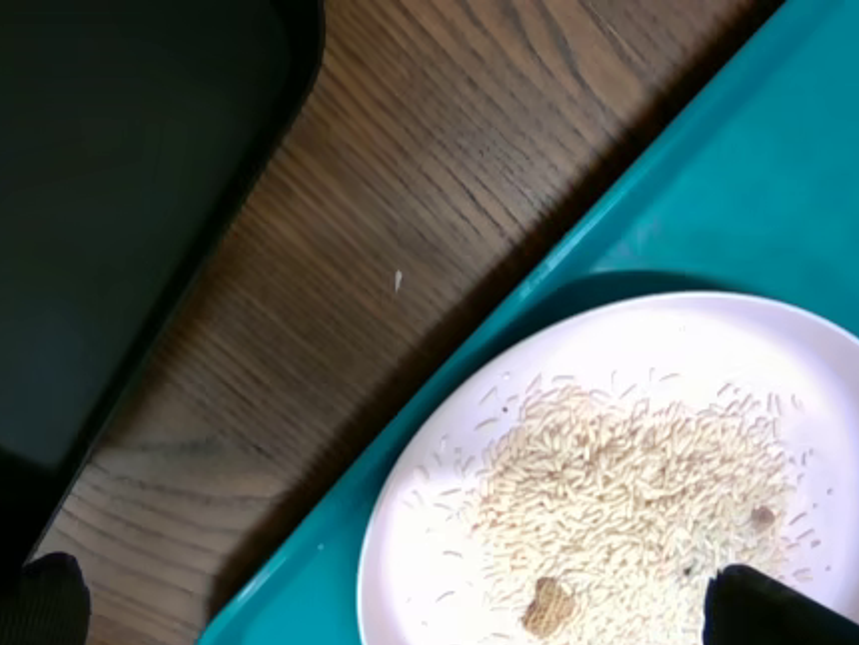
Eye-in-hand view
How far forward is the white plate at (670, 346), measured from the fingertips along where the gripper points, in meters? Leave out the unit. 0.106
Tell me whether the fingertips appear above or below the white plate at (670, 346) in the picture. below
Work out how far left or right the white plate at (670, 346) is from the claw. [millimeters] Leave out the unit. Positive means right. 82
